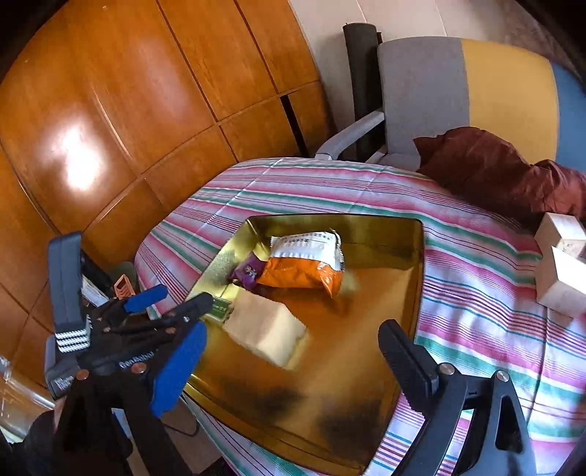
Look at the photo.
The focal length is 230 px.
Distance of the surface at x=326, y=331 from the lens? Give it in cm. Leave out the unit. 25
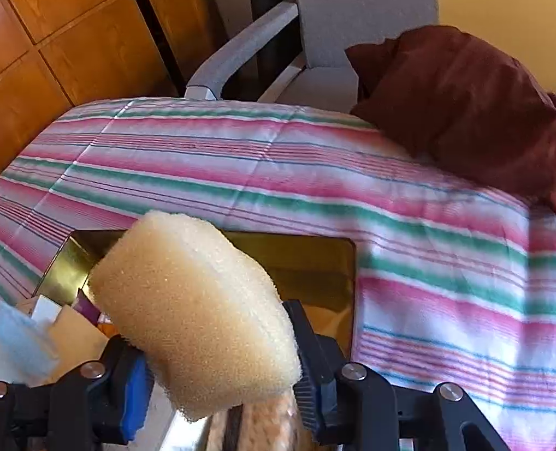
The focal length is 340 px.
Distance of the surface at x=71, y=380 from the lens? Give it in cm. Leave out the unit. 6
